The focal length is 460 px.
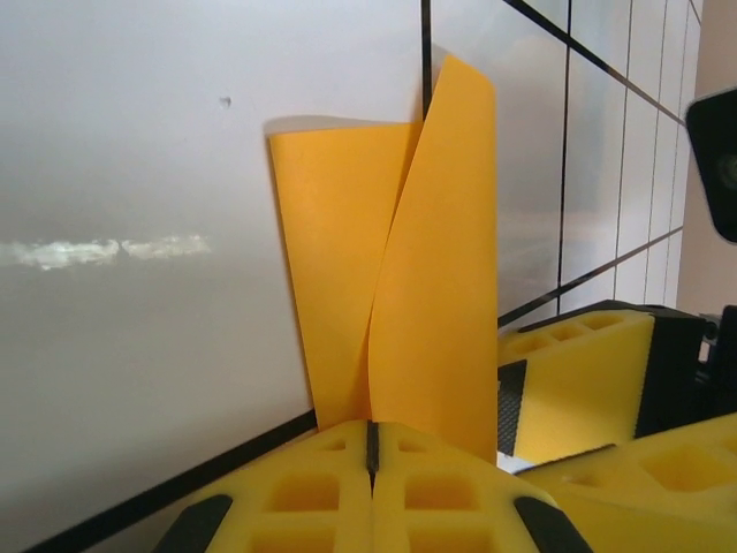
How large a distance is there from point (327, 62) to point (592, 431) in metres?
0.122

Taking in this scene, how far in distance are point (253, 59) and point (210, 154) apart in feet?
0.058

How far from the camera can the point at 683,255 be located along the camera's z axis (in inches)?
21.56

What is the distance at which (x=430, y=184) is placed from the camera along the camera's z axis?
10.4 centimetres

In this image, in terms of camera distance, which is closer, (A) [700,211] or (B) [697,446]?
(B) [697,446]

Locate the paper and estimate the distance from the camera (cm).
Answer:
[392,265], 10.0 cm

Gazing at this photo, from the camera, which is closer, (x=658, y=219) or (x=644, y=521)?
(x=644, y=521)

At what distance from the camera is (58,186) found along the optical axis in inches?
2.11

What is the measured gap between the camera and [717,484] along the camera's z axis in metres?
0.072

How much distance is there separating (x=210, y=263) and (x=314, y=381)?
32 mm

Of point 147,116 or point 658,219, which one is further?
point 658,219

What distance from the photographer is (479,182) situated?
0.362 ft

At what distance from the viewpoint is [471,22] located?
121 mm

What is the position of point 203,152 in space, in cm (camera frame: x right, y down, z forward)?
(-2.4, -1.9, 6.7)

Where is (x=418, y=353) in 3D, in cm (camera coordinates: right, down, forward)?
(1.2, 1.7, 10.4)

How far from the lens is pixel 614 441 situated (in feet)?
0.438

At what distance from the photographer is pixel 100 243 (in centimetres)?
5.8

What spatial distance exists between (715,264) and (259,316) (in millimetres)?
628
